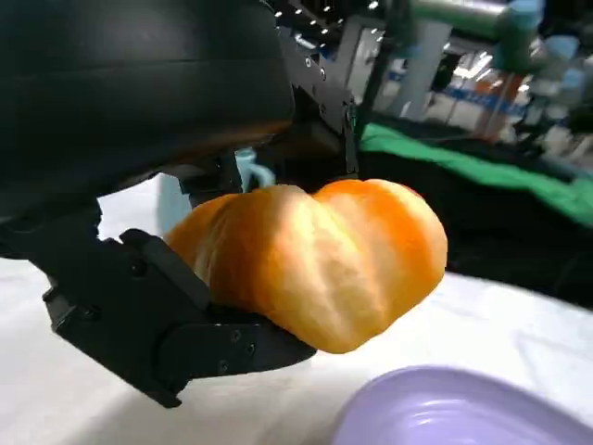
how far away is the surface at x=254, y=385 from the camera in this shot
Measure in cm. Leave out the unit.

21.0

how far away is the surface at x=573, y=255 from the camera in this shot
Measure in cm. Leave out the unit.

63.3

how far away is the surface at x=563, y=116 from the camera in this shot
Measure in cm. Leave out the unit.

103.4

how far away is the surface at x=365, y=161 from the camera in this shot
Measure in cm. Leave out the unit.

67.0

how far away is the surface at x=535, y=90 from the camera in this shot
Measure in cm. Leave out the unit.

96.2

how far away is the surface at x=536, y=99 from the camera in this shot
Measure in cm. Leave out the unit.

96.8

